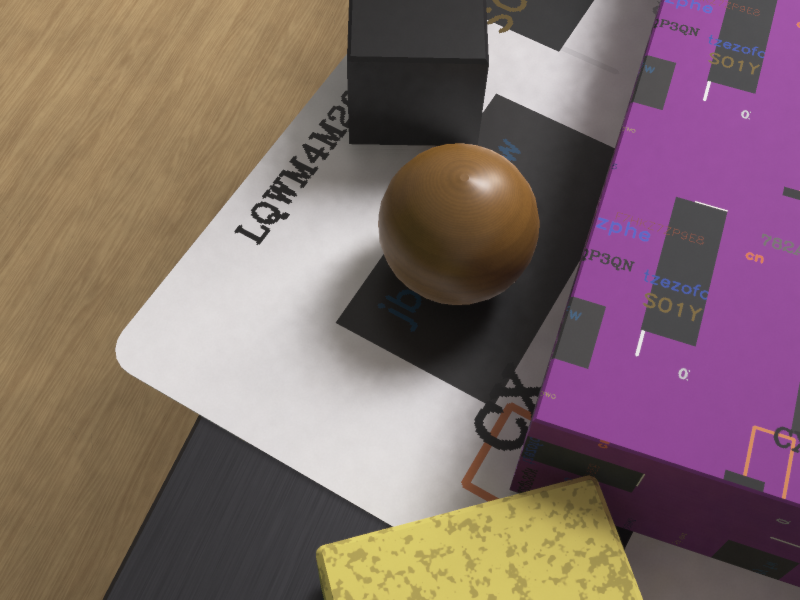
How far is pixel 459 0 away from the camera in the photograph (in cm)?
40.2

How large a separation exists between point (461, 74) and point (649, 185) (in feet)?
0.281

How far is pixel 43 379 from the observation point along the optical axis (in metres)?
1.086

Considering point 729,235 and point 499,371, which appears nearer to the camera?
point 729,235

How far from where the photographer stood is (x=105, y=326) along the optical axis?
3.664 feet

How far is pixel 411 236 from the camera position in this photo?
35.9 cm

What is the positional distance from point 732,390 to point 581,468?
50mm

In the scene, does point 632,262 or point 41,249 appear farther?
point 41,249

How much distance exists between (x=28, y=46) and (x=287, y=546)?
3.606 feet

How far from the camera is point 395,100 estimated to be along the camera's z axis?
0.407 m

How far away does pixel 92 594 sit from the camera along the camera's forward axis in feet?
3.227

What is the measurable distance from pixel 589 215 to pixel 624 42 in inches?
3.61

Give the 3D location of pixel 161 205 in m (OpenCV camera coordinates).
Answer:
(-0.263, -0.104, 1.191)

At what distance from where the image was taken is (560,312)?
1.303 ft

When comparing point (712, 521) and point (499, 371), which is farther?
point (499, 371)

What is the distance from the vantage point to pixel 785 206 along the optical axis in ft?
1.141

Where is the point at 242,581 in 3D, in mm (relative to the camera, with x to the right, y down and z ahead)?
(-51, 91, 347)
